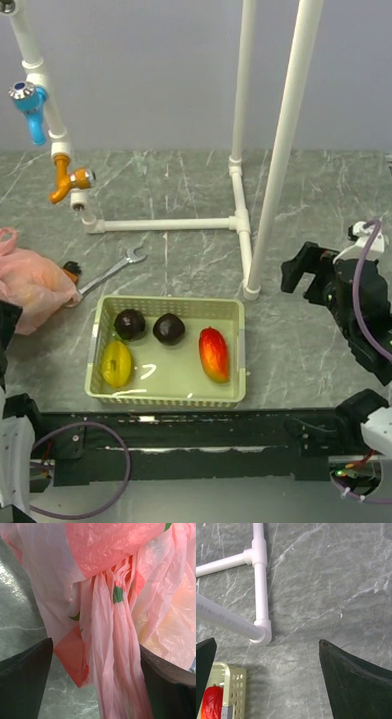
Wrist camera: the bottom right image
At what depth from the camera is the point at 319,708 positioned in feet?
0.994

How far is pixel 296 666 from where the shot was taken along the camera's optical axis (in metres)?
0.330

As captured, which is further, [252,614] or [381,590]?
[252,614]

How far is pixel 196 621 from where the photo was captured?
41.0cm

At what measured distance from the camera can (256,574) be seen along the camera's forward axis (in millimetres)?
371

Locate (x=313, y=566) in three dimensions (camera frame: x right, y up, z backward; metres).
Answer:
(0.038, 0.113, -0.376)

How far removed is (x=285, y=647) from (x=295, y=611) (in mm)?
73

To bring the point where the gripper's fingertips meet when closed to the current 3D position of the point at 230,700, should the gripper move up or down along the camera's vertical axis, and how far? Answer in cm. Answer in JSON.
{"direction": "down", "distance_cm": 10.6}

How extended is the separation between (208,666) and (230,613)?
9.9cm

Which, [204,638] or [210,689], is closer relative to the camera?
[210,689]

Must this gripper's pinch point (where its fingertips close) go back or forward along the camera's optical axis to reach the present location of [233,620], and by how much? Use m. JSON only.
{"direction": "forward", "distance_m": 0.074}

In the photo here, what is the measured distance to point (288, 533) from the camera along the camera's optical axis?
16.31 inches

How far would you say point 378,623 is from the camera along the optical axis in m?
0.319

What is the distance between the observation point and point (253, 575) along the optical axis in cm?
40.6

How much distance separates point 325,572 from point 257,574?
0.140 m

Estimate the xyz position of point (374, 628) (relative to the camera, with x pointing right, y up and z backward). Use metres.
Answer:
(0.135, -0.012, -0.318)

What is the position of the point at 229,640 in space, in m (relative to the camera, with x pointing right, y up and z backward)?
(-0.142, -0.044, -0.375)

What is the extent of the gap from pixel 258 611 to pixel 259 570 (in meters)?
0.092

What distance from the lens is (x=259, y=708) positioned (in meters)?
0.324

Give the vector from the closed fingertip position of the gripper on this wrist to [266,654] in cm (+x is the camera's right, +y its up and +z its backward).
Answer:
(-3.2, -4.9, -20.1)

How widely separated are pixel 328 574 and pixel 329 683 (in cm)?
27.9

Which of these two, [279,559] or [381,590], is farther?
[279,559]

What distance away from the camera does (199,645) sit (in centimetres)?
11.9

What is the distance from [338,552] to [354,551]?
0.030 meters

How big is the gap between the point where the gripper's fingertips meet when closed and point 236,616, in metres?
0.102
